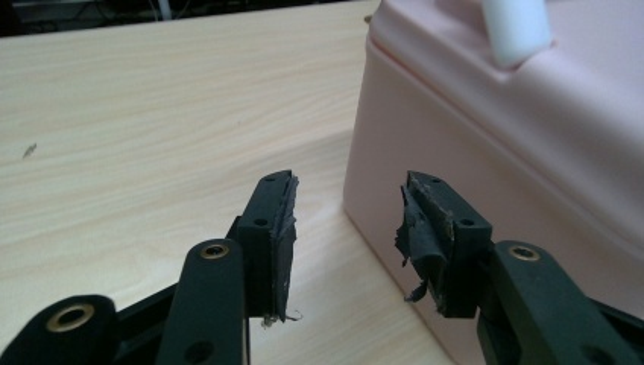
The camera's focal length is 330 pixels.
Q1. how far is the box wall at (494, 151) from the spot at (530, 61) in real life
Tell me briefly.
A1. roughly 3.0 centimeters

